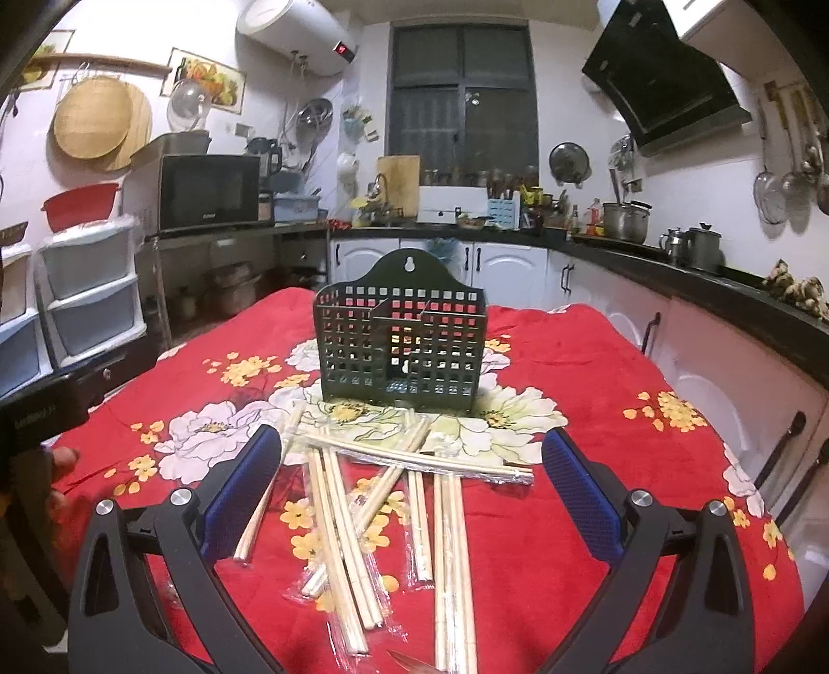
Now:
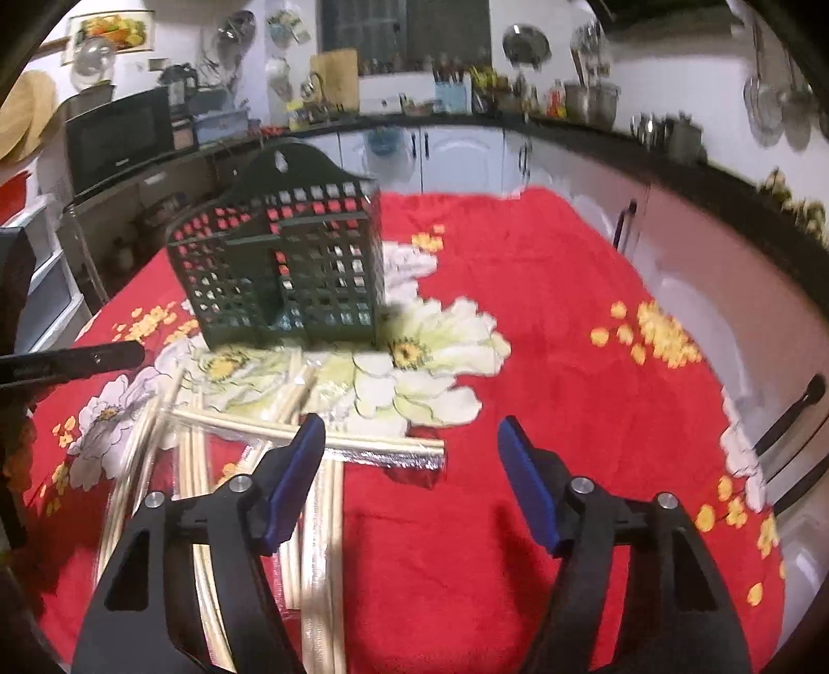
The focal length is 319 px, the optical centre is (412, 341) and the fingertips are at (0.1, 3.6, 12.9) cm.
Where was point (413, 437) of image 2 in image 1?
[510, 466]
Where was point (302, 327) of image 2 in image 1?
[416, 393]
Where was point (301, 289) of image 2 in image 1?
[424, 363]
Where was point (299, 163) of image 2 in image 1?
[424, 268]
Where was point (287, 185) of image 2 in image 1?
[413, 284]
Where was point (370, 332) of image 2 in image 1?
[468, 403]
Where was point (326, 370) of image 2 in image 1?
[436, 425]
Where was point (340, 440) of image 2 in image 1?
[458, 465]
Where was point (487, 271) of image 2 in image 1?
[547, 369]
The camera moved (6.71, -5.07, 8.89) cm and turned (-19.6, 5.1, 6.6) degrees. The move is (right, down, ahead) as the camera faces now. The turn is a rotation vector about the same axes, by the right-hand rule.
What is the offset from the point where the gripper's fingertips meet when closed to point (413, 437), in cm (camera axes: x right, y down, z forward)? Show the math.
In image 1: (510, 466)
Lens distortion: too large to triangulate
Depth ≈ 19.7 cm
Right of the camera ≈ 0.1 cm
Down from the camera ≈ 6.2 cm
Offset = (right, down, depth) − fingertips = (0.1, 6.2, 19.7) − (0.1, 3.6, 12.9) = (0.0, 2.6, 6.8) cm
Would the fingertips close on that exact spot? no
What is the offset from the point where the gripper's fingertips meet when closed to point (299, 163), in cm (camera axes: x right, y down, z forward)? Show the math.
In image 1: (424, 268)
Lens distortion: too large to triangulate
Depth ≈ 23.3 cm
Right of the camera ≈ -9.8 cm
Down from the camera ≈ -15.5 cm
Offset = (right, down, depth) − fingertips = (-9.8, -15.5, 23.3) − (0.1, 3.6, 12.9) = (-9.9, -19.1, 10.4) cm
Would the fingertips close on that exact spot? no
